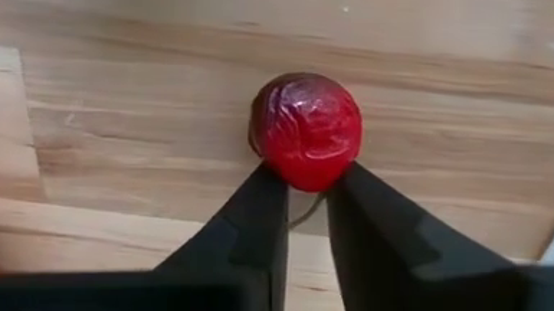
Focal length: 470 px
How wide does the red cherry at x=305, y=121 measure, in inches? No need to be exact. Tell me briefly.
The real width of the red cherry at x=305, y=121 is roughly 1 inch.
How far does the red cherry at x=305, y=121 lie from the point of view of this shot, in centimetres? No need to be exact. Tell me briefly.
The distance between the lens and the red cherry at x=305, y=121 is 9 centimetres.
